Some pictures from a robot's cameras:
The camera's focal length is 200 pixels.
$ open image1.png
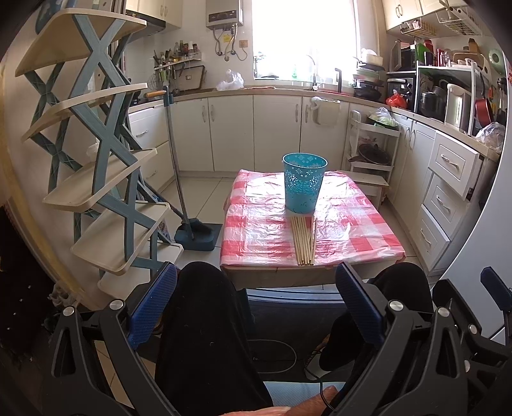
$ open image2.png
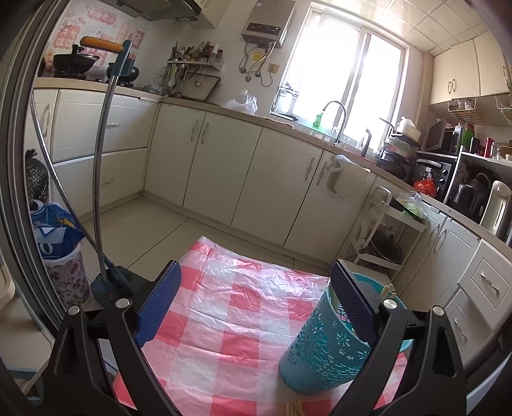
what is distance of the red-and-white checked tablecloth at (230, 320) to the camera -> about 28.1 centimetres
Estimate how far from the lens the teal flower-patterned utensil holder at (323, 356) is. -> about 15.5 centimetres
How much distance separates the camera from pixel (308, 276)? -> about 46.1 centimetres
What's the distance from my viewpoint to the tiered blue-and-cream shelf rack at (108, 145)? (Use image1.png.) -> about 26.4 centimetres
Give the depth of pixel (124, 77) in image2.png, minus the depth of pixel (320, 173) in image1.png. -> 33.2 centimetres
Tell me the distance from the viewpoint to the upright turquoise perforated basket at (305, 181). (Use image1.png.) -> about 54.1 centimetres
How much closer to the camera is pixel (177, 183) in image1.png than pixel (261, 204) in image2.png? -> 39.9 centimetres
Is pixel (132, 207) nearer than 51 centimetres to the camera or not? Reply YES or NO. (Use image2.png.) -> NO
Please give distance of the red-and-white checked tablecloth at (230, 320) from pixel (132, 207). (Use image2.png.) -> about 126.3 centimetres
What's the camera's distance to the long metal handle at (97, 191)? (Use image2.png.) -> about 35.4 centimetres
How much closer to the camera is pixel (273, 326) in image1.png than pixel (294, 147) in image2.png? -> 39.6 centimetres
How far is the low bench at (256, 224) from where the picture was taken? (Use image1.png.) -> about 56.3 centimetres
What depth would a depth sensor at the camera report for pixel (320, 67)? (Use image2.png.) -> about 139.5 centimetres
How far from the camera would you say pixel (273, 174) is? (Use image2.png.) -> about 114.8 centimetres
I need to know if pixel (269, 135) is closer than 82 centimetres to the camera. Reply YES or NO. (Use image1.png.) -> NO
